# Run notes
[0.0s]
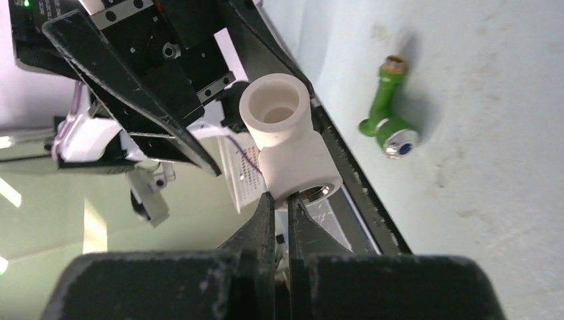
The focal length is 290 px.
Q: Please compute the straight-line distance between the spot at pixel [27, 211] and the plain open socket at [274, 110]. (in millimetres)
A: 1621mm
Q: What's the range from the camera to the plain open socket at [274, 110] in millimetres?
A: 146mm
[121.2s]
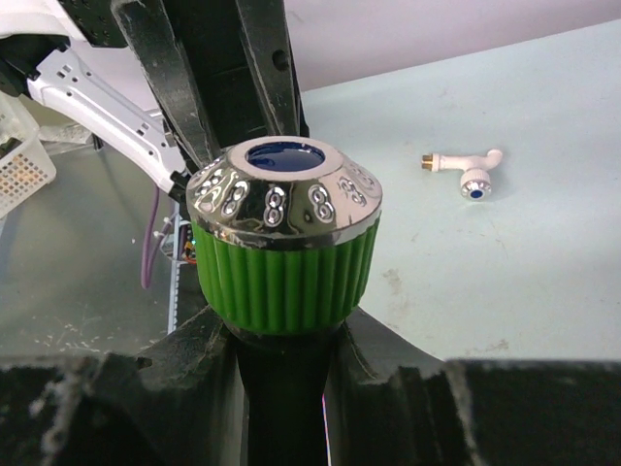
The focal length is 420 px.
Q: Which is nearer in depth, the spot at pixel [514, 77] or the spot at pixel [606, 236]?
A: The spot at pixel [606, 236]
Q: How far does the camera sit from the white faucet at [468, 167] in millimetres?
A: 597mm
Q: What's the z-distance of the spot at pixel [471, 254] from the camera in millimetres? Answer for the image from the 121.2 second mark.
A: 553mm
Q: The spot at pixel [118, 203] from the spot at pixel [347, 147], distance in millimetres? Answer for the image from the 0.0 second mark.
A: 1380mm
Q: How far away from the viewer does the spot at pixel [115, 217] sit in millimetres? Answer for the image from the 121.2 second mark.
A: 684mm
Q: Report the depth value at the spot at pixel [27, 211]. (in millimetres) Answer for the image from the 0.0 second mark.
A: 1266mm
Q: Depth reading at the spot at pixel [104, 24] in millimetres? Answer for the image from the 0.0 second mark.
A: 182mm
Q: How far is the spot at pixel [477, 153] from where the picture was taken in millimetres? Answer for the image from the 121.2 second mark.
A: 632mm
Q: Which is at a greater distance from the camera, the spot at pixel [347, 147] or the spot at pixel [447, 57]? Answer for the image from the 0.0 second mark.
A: The spot at pixel [347, 147]
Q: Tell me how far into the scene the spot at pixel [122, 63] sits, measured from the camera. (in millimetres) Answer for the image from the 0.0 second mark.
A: 171mm
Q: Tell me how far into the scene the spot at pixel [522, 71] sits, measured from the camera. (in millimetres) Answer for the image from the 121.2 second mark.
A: 702mm
